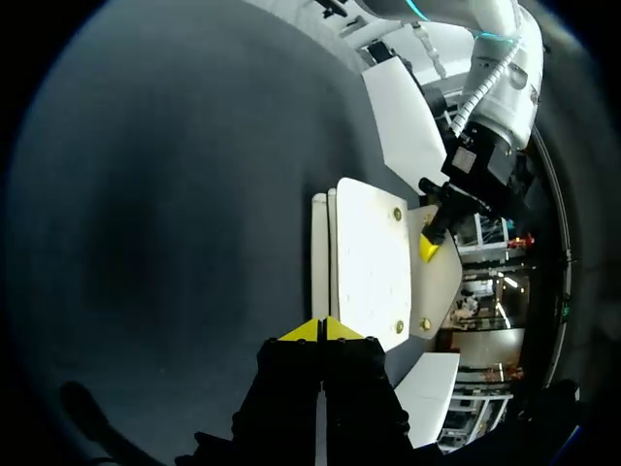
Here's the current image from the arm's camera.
depth reading for the spot at pixel (211, 149): 0.156 m
the spot at pixel (460, 375) distance to camera: 1.928 m
the spot at pixel (259, 299) compared to the spot at pixel (442, 129), nearer: the spot at pixel (259, 299)
distance the spot at pixel (229, 228) to the spot at pixel (460, 375): 3.310 m
the spot at pixel (211, 149)–the spot at pixel (353, 351) distance: 0.190 m
depth order the spot at pixel (229, 228) vs the spot at pixel (374, 364) - farther: the spot at pixel (229, 228)
the spot at pixel (353, 351) distance to camera: 0.076 m
